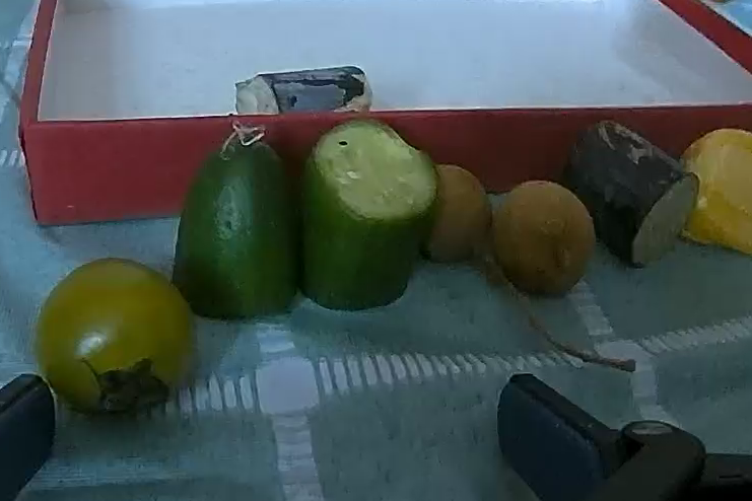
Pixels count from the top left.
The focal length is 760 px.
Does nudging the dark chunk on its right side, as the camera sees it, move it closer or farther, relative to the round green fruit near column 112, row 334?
Closer.
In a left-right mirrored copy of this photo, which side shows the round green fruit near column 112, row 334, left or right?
Right.
